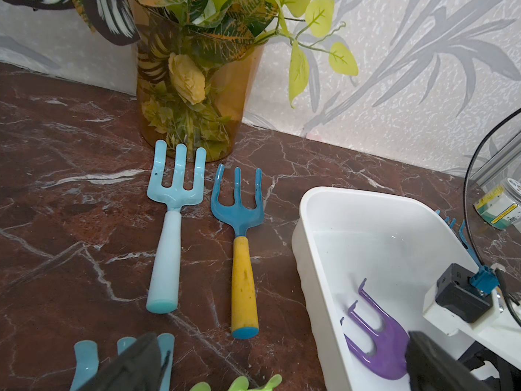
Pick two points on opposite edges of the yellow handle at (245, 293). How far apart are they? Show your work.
Real size ~ 10.1 cm
Edges: (245, 237), (245, 338)
Size in the image = 338 - 237 = 101 px
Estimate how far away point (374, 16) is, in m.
0.434
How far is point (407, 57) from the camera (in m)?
0.496
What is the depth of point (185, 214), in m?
0.304
